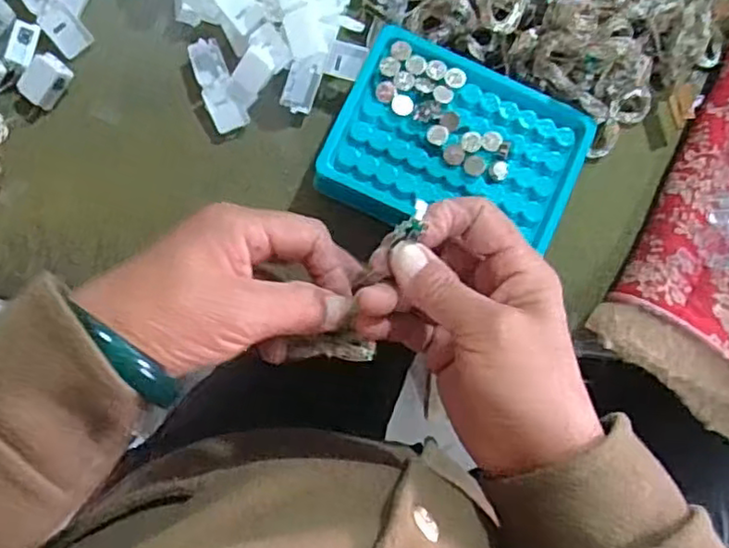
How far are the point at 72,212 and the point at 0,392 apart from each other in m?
0.154

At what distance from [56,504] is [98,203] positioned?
6.85 inches

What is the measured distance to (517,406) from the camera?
265mm

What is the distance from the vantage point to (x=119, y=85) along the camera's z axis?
15.08 inches

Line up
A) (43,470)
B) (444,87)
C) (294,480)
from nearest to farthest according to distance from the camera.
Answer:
(43,470), (294,480), (444,87)

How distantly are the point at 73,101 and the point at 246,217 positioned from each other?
0.163 m

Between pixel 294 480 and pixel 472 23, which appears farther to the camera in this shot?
pixel 472 23

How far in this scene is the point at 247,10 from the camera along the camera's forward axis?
36.5 cm

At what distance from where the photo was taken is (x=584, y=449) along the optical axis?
25.9 centimetres

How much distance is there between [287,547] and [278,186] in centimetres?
21.5

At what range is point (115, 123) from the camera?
0.379 metres

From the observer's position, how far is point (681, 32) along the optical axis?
0.374 metres

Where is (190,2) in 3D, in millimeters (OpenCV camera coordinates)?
(-99, -154, 372)

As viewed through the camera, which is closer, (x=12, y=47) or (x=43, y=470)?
(x=43, y=470)

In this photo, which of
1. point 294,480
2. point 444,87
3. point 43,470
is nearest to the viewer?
point 43,470

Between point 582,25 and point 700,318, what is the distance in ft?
0.562

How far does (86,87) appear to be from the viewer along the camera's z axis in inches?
15.02

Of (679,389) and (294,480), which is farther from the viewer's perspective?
(679,389)

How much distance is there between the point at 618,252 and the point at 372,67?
0.580ft

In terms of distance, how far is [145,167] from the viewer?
37.9 centimetres

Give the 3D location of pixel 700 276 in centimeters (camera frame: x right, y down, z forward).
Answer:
(18.9, 0.1, 37.0)

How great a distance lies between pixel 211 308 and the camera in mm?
262

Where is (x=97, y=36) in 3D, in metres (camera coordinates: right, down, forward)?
(-0.156, -0.139, 0.386)
